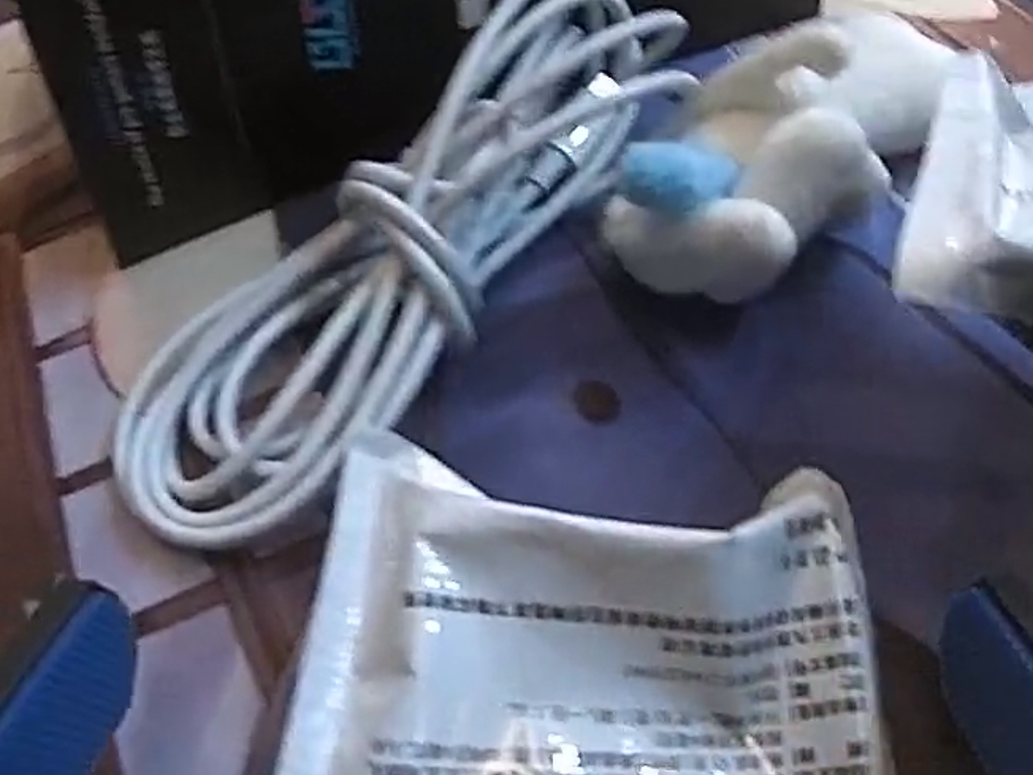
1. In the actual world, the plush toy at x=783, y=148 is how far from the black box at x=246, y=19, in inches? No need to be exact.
Around 4 in.
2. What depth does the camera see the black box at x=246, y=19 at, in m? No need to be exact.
Around 0.16 m.
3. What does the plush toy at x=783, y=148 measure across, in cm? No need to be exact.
Around 3 cm.
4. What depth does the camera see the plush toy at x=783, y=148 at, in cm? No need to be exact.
Around 15 cm.
